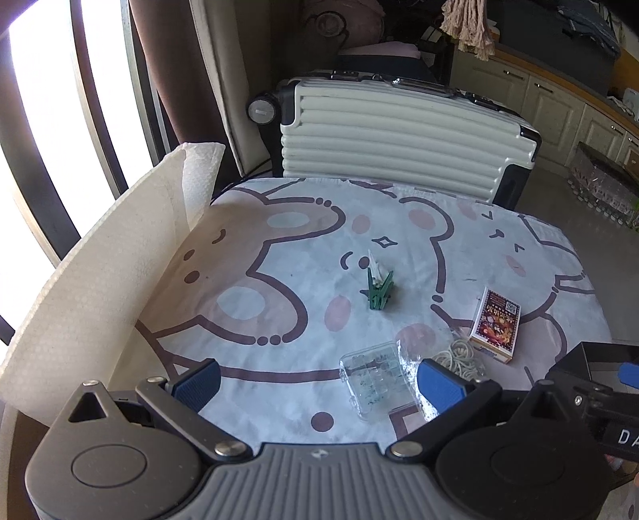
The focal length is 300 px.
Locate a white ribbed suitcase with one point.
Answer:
(399, 135)

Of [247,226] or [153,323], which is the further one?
[247,226]

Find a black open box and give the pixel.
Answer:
(599,356)

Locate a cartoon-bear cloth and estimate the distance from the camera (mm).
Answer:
(279, 249), 412 mm

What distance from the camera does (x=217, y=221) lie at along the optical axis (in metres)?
0.457

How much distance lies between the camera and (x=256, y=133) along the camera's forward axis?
47.7 centimetres

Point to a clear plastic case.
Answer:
(376, 376)

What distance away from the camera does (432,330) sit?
0.331 meters

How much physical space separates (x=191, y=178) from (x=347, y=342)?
1.084ft

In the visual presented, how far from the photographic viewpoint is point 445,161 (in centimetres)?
45.5

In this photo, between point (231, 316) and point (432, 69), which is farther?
point (432, 69)

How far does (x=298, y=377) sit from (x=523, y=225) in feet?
1.634

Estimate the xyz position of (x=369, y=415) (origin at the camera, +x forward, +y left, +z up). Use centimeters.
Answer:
(27.2, -4.5, -11.0)

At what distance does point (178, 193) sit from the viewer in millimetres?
371

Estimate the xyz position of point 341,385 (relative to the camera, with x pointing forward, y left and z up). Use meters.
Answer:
(0.291, -0.019, -0.085)

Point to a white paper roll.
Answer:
[119,256]

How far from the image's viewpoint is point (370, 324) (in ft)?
1.104

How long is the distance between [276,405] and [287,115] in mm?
438

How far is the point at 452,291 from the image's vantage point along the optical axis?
36.9 centimetres

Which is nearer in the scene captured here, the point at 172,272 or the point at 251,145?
the point at 172,272

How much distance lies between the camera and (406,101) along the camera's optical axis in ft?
1.259

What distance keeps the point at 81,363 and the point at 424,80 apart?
765 millimetres

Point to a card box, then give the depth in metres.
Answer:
[496, 325], 0.314 metres
